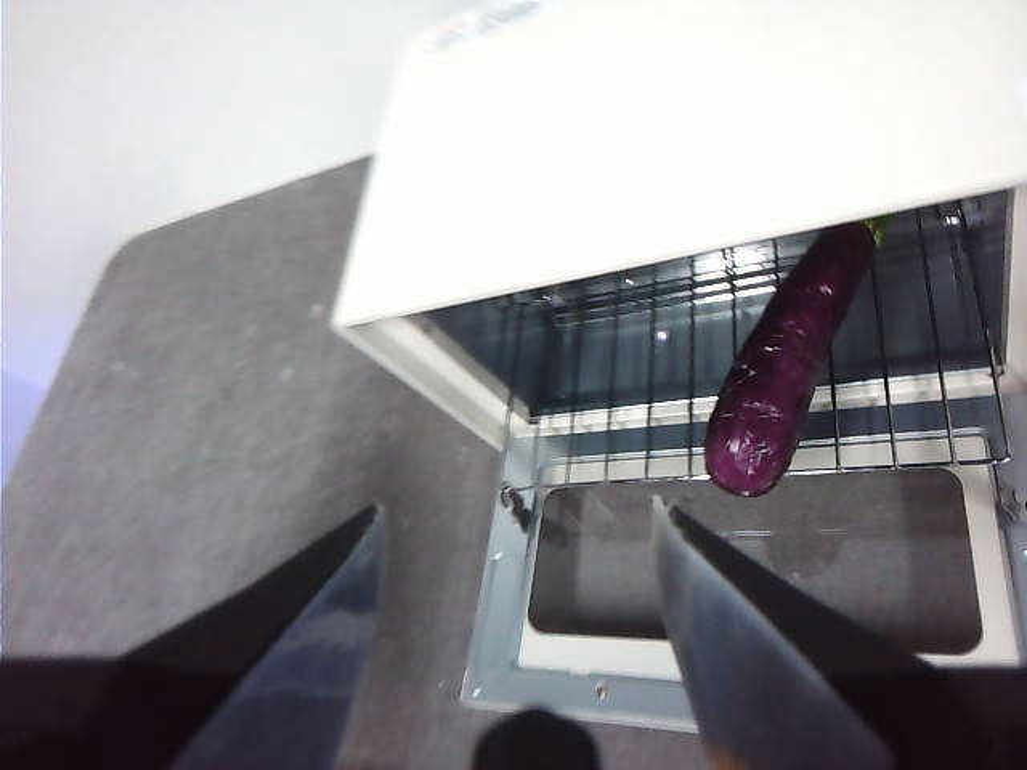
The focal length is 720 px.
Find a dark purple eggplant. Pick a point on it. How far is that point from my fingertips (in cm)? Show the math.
Where the fingertips would meet: at (525, 522), depth ≈ 13.4 cm
Dark purple eggplant: at (764, 393), depth ≈ 31.3 cm
Ahead = object depth − fingertip depth = 31.3 − 13.4 = 17.9 cm
Right of the fingertips ≈ 10.3 cm
Down from the fingertips ≈ -2.1 cm
Distance = √(ahead² + right² + down²) = √(17.9² + 10.3² + (-2.1)²) = 20.8 cm
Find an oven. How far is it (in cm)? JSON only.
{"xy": [575, 329], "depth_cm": 49.9}
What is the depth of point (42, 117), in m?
0.774
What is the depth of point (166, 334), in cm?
80.7
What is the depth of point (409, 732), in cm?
45.5
